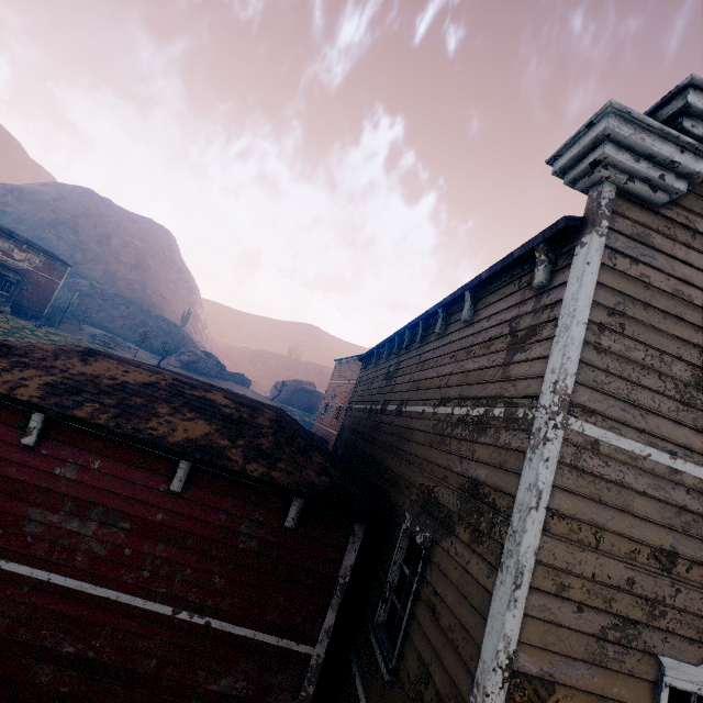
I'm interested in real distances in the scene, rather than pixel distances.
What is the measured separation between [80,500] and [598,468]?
21.4 feet

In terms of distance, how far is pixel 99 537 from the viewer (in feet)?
16.4

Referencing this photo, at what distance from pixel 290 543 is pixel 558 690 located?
365 cm

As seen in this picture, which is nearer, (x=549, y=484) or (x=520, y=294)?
(x=549, y=484)

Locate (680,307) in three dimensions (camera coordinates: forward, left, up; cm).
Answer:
(370, -346, 47)

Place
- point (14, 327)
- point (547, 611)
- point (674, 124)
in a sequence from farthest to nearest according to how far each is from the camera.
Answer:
1. point (14, 327)
2. point (674, 124)
3. point (547, 611)

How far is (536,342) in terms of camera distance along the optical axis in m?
3.87

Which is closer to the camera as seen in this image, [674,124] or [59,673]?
[674,124]

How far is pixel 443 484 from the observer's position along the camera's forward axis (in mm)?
4680

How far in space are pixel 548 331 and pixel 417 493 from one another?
121 inches

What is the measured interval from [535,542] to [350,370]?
2530 cm

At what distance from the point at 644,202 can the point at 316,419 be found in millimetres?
30011

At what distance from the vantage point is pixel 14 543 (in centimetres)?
484

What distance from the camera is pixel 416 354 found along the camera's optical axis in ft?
26.3

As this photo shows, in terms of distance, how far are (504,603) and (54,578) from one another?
580cm

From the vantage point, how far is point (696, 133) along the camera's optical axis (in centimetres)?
383

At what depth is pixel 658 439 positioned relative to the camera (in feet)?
11.3

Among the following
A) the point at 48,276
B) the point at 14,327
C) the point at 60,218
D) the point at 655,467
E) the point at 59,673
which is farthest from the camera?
the point at 60,218

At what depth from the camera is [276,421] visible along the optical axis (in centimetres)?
725

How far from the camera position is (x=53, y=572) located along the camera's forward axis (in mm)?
4863

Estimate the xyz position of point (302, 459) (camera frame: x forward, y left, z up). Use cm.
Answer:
(620, 86, -191)

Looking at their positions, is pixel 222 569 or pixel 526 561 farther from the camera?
pixel 222 569

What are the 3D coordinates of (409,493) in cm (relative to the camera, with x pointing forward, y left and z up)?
(562, -92, -227)
